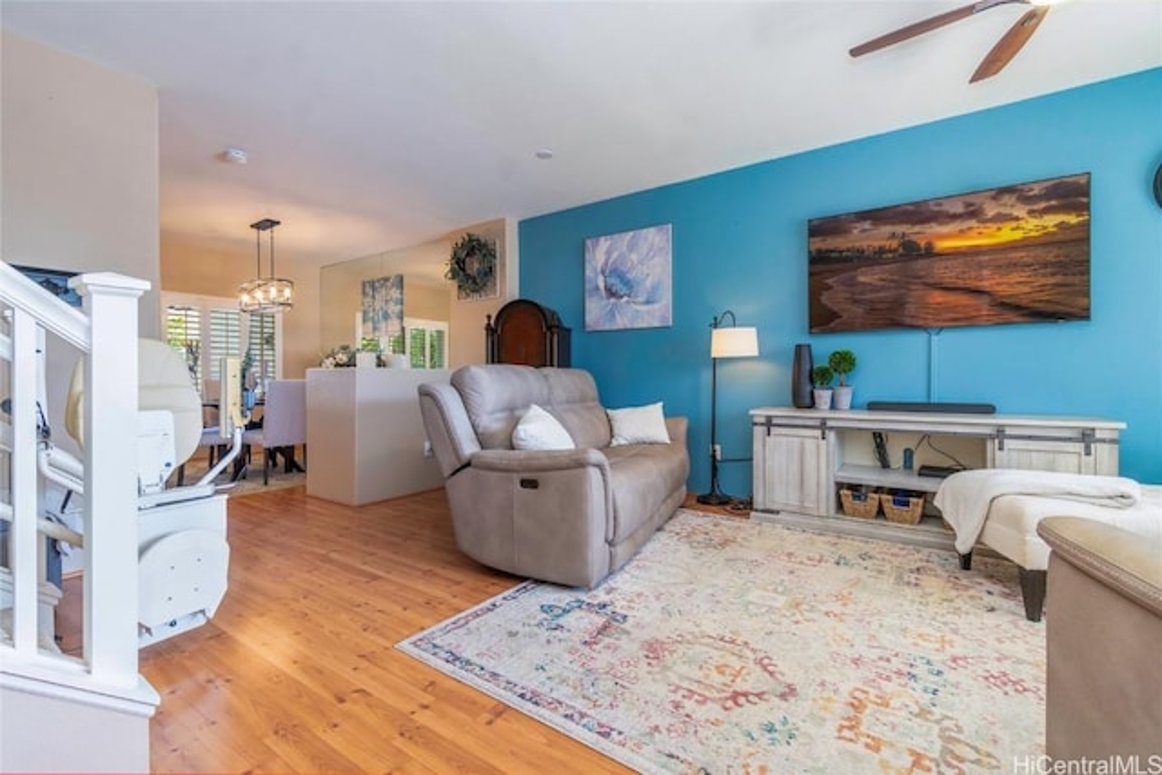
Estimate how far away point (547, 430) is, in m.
2.65
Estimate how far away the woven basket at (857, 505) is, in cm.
310.7
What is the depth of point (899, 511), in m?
2.97
